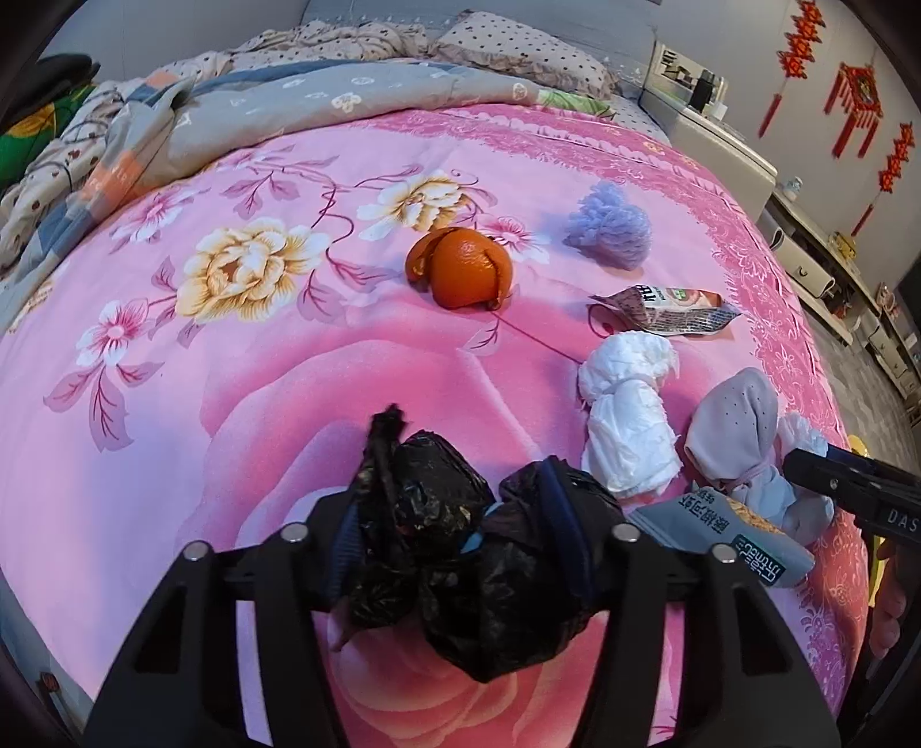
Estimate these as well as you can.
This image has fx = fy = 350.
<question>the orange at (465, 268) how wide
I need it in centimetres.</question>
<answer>around 6.0 cm</answer>
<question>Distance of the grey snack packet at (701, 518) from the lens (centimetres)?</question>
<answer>around 10.1 cm</answer>
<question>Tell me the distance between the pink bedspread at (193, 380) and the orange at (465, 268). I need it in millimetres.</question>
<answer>around 153 mm</answer>
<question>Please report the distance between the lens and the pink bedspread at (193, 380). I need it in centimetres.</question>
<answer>around 13.6 cm</answer>
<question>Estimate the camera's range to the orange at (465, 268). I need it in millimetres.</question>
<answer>around 184 mm</answer>
